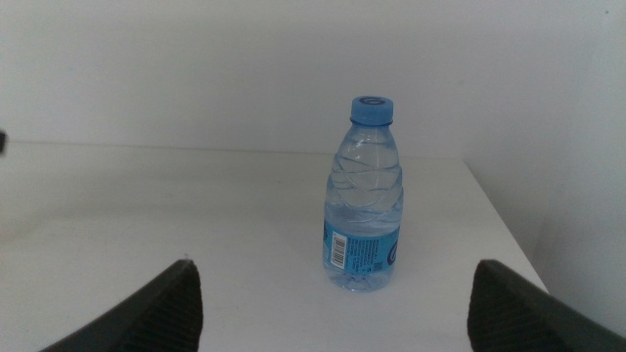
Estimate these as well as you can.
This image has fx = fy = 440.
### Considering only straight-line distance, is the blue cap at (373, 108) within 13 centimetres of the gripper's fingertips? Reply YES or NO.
NO

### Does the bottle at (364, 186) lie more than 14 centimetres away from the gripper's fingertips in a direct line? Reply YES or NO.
YES

